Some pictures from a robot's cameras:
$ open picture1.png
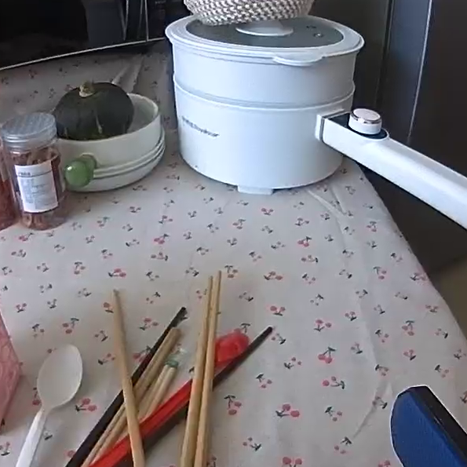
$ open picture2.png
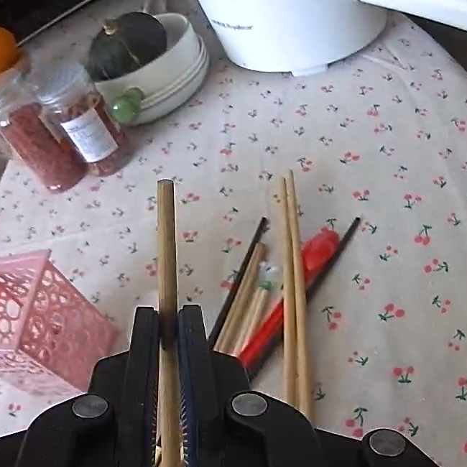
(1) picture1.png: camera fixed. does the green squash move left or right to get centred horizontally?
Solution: right
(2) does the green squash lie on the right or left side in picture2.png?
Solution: left
